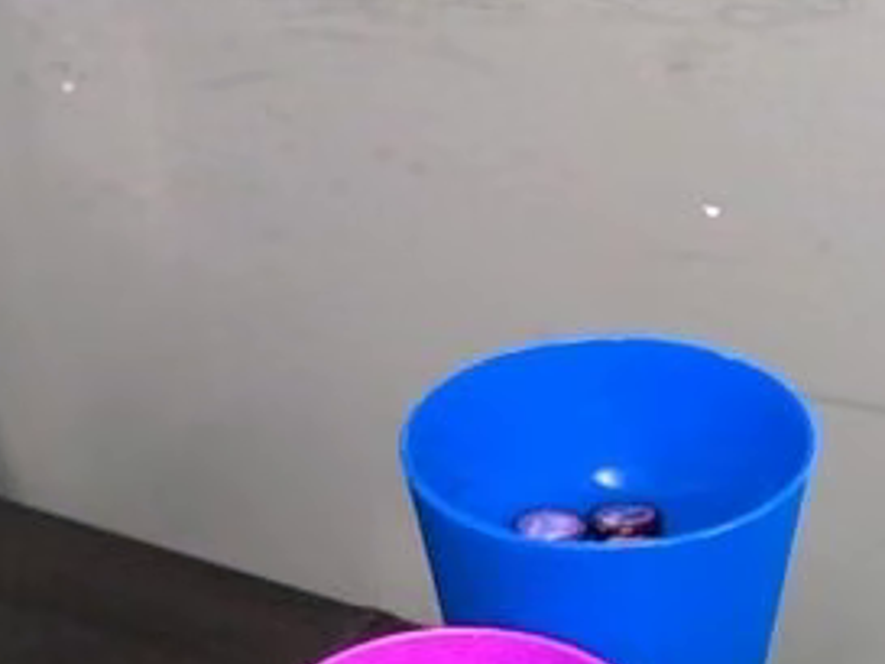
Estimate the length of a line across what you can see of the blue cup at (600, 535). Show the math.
True size ≈ 5.6 cm
Endpoints: (412, 493), (782, 576)
Size in pixels = √((782 - 412)² + (576 - 493)²) = 379 px
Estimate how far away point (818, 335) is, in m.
0.60
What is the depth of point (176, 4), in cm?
70.8
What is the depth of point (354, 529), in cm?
84.0
